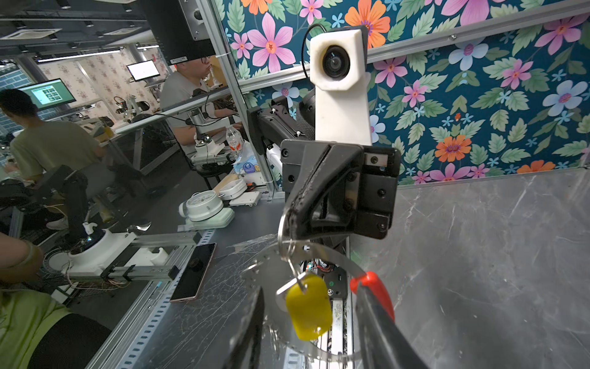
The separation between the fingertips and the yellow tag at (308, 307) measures 10 mm.
